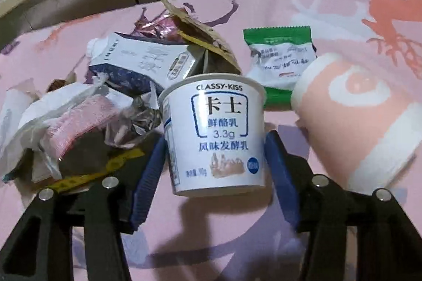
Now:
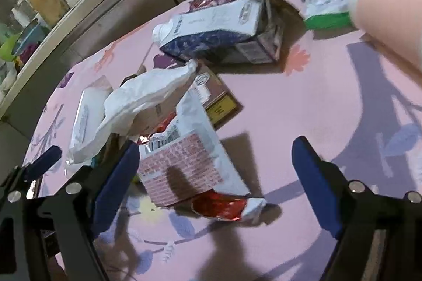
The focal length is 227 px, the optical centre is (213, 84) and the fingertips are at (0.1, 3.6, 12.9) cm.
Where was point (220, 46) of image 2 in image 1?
[143, 92]
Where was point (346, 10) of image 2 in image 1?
[292, 90]
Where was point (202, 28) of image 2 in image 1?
[131, 66]
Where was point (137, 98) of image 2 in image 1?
[50, 117]
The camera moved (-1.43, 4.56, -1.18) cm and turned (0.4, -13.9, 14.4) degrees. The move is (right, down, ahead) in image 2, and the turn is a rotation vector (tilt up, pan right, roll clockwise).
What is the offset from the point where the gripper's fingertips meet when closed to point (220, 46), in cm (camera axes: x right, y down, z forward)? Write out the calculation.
Match in image 1: (143, 92)
Lens distortion: small
With the camera's turn undone = (143, 92) rotated by (-0.4, 13.9, -14.4) degrees = (204, 103)
Disparity in y = 103 - 46 = 57 px
Pixels from centre = 103 - 84 = 19 px
Depth = (focal length * move down - pixels from centre * move ahead) / disparity = (227 * 4.56 - 19 * (-1.18)) / 57 = (1035.12 - (-22.42)) / 57 = 1057.54 / 57 = 18.6 cm
Right of the camera = (x - centre x) * depth / focal length = (220 - 213) * 18.6 / 227 = 0.6 cm
Down from the camera = (y - centre y) * depth / focal length = (46 - 84) * 18.6 / 227 = -3.1 cm
Offset = (right, down, depth) - fingertips = (0.6, -3.1, 18.6) - (0.1, 3.6, 12.9) = (0.5, -6.7, 5.7) cm
Would the fingertips close on that exact spot? no
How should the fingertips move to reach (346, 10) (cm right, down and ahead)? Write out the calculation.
Match in image 1: (292, 90)
Lens distortion: too large to triangulate
Depth ≈ 15.7 cm
Right of the camera ≈ 11.0 cm
Down from the camera ≈ -6.1 cm
Offset = (right, down, depth) - fingertips = (11.0, -6.1, 15.7) - (0.1, 3.6, 12.9) = (10.9, -9.7, 2.8) cm
Would the fingertips close on that exact spot? no
